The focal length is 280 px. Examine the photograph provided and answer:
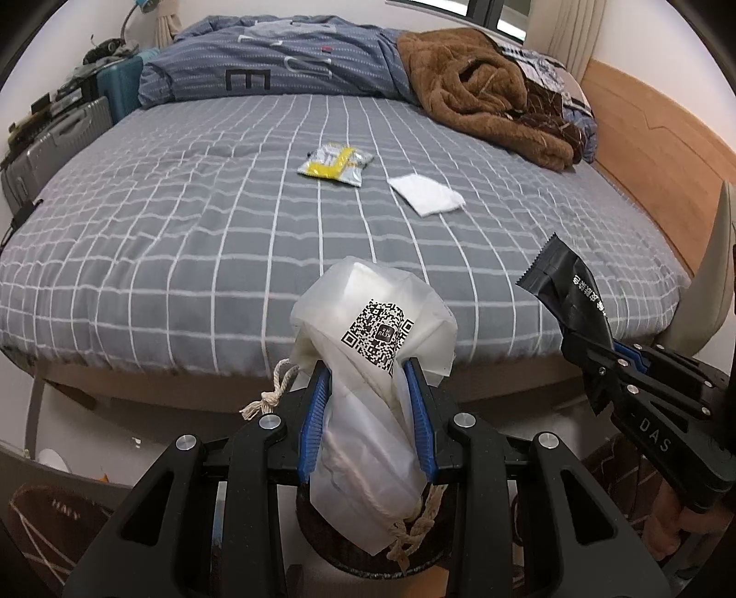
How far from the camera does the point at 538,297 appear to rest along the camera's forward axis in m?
0.14

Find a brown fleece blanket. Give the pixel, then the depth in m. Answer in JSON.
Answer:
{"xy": [487, 87], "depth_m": 0.619}

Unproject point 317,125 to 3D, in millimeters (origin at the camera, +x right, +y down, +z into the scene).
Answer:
(-101, -376, 511)

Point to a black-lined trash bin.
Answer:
(321, 547)

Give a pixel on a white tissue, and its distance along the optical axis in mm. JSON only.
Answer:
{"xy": [427, 193], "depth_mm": 351}

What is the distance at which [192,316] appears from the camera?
216 millimetres

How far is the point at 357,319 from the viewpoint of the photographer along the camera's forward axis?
4.51 inches

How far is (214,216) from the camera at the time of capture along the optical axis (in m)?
0.27

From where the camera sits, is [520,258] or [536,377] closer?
[520,258]

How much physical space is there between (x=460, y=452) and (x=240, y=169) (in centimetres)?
41.0

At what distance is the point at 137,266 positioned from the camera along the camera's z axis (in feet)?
0.72

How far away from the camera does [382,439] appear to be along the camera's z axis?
9.4cm

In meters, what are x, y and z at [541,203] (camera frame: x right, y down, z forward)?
(0.345, -0.195, 0.454)

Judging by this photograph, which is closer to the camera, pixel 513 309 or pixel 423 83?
pixel 513 309

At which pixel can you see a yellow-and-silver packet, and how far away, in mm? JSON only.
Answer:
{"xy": [335, 163], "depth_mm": 360}

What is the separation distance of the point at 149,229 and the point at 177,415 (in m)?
0.57

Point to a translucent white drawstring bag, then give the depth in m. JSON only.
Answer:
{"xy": [372, 331], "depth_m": 0.113}

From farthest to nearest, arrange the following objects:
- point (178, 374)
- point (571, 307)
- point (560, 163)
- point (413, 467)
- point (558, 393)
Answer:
point (558, 393) > point (560, 163) > point (178, 374) > point (571, 307) > point (413, 467)

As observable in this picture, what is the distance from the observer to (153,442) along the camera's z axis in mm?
526

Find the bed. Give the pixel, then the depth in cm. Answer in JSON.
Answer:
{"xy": [183, 239], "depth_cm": 24.3}

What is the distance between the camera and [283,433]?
71mm

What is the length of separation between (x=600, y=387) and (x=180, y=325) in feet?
1.07

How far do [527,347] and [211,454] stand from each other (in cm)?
31.6
